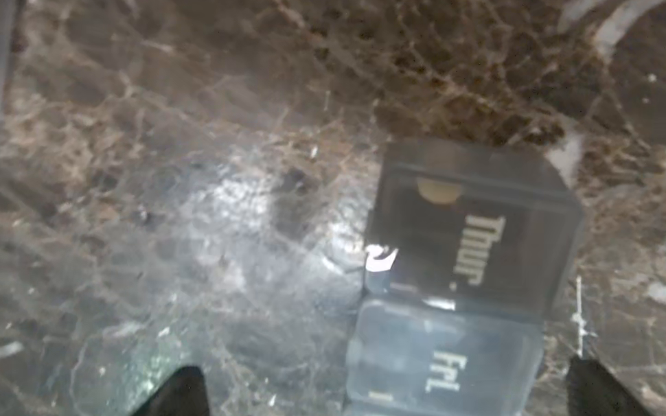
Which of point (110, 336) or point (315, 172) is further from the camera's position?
point (110, 336)

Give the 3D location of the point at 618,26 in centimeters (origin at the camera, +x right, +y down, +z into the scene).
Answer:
(5.9, -3.4, 8.4)

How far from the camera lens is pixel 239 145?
11.2 cm

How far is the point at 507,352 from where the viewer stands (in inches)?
3.93

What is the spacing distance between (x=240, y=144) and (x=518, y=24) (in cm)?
6.8

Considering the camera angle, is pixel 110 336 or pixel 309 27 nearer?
pixel 309 27

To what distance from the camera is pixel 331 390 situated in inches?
5.72

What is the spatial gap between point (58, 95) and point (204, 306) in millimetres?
62

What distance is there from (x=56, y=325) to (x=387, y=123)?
0.112 metres

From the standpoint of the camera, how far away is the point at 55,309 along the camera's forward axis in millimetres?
147

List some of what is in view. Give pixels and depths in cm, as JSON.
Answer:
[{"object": "smoky day-marked strip pillbox", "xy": [451, 323], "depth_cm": 9.8}]

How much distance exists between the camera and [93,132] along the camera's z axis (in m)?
0.117

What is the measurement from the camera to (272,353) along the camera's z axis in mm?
142

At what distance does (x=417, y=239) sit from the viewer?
8.9 centimetres

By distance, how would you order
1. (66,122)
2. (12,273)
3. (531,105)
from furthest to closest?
(12,273) > (66,122) > (531,105)

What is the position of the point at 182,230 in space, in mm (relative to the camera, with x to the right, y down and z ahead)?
(-37, 4, 126)

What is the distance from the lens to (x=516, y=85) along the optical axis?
0.094 m

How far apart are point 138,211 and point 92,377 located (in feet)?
0.196
